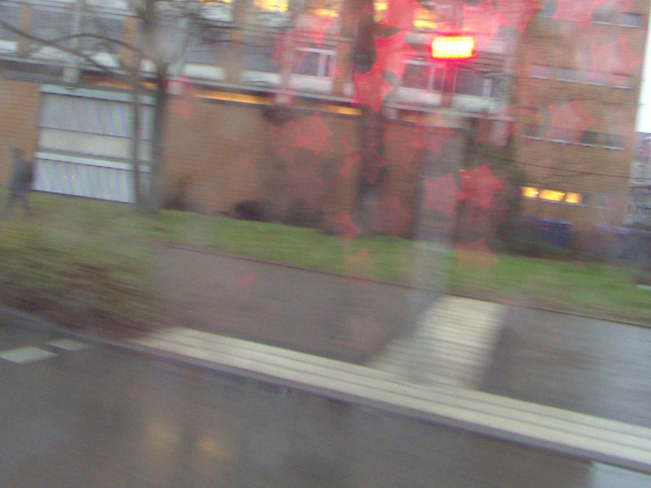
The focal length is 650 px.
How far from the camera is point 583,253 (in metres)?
23.1

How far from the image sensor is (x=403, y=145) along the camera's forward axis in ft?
89.8

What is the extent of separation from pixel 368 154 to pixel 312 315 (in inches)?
408

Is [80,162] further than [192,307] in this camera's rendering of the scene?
Yes

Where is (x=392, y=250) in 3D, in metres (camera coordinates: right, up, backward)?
(1.77, -0.16, -17.31)

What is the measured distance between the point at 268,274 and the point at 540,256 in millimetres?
14002

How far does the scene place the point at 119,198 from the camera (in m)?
28.6

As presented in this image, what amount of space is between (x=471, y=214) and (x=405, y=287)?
1367 centimetres

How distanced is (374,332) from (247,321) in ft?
5.27

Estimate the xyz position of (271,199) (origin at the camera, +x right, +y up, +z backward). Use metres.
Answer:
(-2.19, 1.76, -26.36)

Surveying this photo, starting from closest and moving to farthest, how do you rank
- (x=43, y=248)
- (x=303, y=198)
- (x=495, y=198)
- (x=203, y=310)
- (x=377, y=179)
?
(x=43, y=248) < (x=203, y=310) < (x=377, y=179) < (x=303, y=198) < (x=495, y=198)

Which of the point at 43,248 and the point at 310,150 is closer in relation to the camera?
the point at 43,248

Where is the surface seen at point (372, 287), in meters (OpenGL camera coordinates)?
(0.83, -0.73, -11.56)

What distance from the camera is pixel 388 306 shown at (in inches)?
393

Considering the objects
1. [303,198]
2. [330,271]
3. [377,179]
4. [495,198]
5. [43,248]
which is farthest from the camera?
[495,198]

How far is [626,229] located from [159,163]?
16268 millimetres

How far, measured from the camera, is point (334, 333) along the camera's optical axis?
7.92 meters

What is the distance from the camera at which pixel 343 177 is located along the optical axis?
90.7 feet

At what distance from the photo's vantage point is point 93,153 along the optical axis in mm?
28585

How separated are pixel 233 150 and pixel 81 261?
69.6ft

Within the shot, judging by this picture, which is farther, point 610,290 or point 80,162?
point 80,162

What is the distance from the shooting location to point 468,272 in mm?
14611

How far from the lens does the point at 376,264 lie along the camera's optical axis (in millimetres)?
13786
